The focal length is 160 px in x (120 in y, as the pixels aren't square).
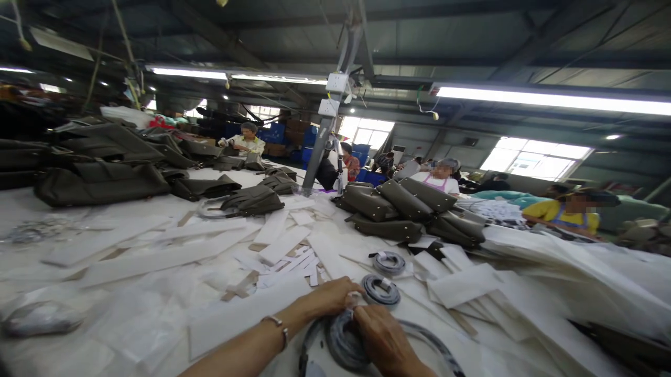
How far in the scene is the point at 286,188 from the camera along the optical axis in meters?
1.119

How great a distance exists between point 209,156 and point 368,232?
1.469 meters

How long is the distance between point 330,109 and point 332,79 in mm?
158

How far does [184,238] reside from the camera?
0.503 metres

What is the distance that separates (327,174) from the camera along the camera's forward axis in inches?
34.17

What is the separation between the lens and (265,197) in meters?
0.710

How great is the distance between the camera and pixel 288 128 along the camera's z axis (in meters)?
7.404

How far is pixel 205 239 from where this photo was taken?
51.5 cm

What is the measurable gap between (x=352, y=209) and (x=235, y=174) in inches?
43.09

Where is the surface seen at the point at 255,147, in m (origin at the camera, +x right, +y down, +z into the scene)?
(-1.084, -0.662, 2.301)

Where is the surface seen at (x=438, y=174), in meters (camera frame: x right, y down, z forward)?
(1.197, -0.112, 1.784)

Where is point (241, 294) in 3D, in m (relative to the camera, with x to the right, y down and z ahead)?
(-0.206, 0.343, 0.369)

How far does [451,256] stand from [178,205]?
1126 mm

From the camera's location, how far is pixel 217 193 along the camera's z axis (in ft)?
2.954

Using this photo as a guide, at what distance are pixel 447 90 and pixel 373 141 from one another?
6992 millimetres

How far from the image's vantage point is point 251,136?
222.7 cm

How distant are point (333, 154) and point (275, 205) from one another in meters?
0.504

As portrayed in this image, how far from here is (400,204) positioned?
0.728 metres
